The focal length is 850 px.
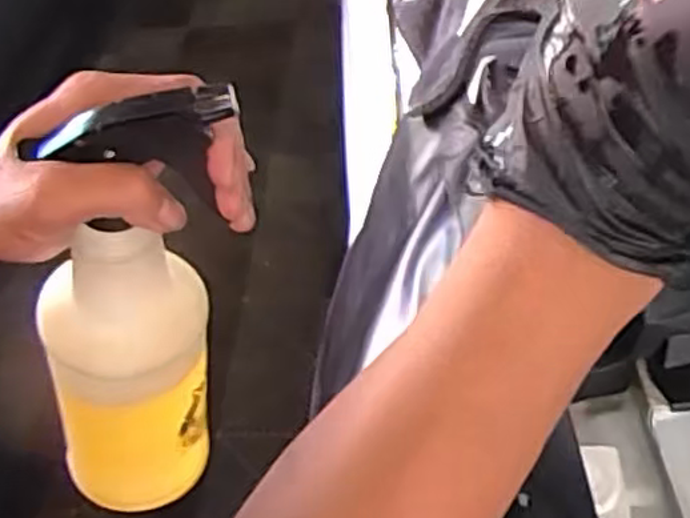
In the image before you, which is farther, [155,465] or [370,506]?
[155,465]

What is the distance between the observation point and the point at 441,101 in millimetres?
695

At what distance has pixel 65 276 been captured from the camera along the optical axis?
44.9 centimetres

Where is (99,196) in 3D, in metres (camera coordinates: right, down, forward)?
(-0.100, -0.026, 0.350)

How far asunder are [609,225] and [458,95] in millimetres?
505

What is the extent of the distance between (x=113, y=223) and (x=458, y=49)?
39.9 cm

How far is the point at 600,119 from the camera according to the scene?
0.189 meters

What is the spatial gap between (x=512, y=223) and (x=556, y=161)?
2.1 centimetres

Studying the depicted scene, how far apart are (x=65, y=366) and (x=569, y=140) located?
0.304m

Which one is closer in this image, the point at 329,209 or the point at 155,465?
the point at 155,465

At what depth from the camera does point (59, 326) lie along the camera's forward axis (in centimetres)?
43.0

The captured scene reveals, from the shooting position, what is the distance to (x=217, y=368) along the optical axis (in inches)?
78.46

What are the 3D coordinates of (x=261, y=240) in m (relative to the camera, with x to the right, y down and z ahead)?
(-0.256, -0.058, 2.641)

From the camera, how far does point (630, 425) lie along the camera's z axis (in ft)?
2.077

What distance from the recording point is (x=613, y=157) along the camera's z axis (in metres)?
0.192

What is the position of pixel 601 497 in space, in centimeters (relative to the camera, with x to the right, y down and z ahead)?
(16.2, 15.1, 53.7)

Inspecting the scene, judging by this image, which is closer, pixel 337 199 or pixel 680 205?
pixel 680 205

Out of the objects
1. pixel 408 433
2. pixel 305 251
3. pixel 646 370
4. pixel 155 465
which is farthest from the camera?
pixel 305 251

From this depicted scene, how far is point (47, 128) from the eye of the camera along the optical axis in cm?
36.5

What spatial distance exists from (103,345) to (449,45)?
16.08 inches

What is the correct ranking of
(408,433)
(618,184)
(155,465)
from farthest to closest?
1. (155,465)
2. (408,433)
3. (618,184)

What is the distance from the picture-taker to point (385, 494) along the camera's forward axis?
0.262 metres

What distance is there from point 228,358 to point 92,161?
1.682m
